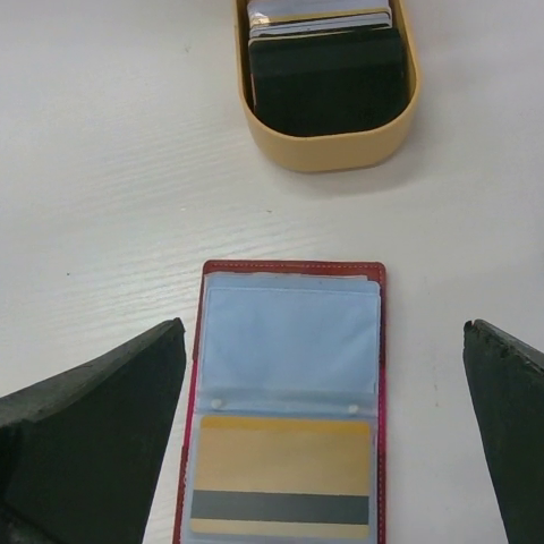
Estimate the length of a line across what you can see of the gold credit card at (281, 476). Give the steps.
Actual span ≈ 8.6 cm
Opposite edges: (194, 473), (371, 481)
Span in the image = √((371 - 194)² + (481 - 473)²) = 177 px
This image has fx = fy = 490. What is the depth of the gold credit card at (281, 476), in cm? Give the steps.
Depth = focal length · actual span / span in the image = 490 · 8.6 / 177 = 23.8 cm
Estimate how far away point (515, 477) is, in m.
0.109
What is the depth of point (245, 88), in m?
0.273
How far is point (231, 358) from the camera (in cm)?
25.6
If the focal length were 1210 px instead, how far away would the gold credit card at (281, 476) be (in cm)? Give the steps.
Depth = focal length · actual span / span in the image = 1210 · 8.6 / 177 = 58.8 cm
